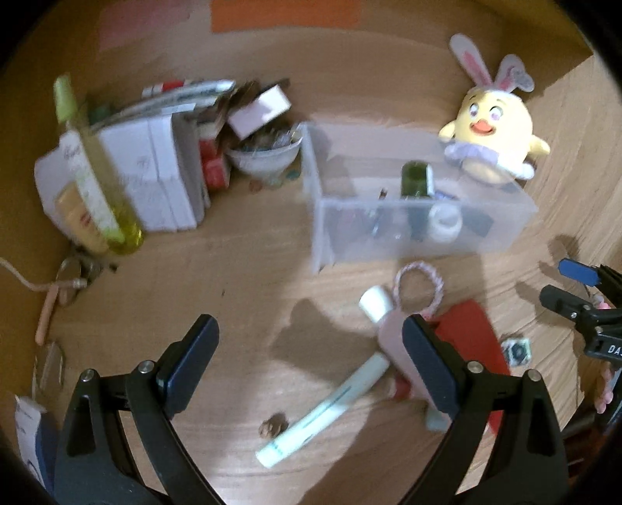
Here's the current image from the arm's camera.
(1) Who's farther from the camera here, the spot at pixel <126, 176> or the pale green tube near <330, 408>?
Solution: the spot at pixel <126, 176>
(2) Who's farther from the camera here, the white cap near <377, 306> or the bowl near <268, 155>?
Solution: the bowl
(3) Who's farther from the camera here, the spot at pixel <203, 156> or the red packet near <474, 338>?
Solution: the spot at pixel <203, 156>
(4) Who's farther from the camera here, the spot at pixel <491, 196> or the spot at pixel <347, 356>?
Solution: the spot at pixel <491, 196>
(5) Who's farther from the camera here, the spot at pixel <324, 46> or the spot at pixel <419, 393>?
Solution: the spot at pixel <324, 46>
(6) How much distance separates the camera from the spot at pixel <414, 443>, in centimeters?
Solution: 11.3 cm
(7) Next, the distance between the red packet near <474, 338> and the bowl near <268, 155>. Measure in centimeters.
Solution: 27.2 cm
